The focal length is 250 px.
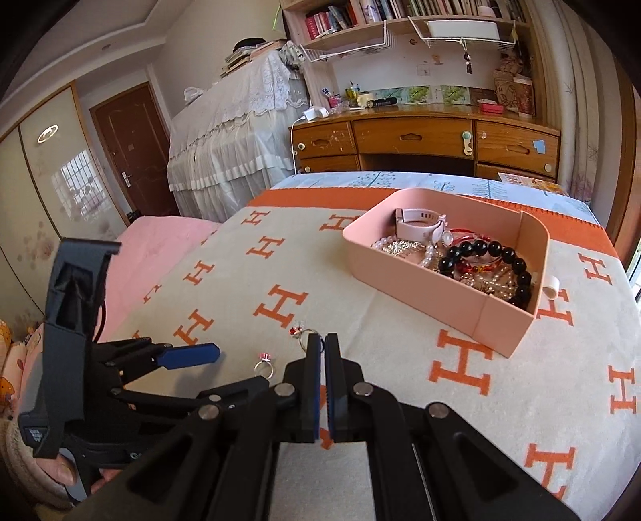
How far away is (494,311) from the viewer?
0.128 metres

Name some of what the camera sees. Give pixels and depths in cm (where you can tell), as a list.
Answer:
- pink tray (437, 289): 16.2 cm
- black bead bracelet (487, 265)
- pink watch (419, 227)
- red stone (294, 331): 21.1 cm

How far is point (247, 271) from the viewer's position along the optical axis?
0.303 metres

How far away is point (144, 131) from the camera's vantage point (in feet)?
6.996

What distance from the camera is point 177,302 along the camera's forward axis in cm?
29.5

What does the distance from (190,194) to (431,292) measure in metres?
2.124

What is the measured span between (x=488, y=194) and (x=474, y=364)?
289 millimetres

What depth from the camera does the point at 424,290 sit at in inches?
6.83

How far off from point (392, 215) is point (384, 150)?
78.6cm

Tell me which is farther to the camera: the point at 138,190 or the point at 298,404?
the point at 138,190

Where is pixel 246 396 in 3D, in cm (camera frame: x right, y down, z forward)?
(-5.0, 8.0, 14.4)

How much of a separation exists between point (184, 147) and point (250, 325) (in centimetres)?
206.1

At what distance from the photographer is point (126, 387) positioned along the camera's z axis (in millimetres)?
200

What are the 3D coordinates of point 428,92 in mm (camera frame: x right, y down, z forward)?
(590, -1014, 972)

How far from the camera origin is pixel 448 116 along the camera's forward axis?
64.1cm

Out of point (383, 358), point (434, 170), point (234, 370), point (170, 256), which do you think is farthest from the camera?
point (434, 170)

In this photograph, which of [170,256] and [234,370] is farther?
[170,256]

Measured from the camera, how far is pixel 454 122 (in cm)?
64.3
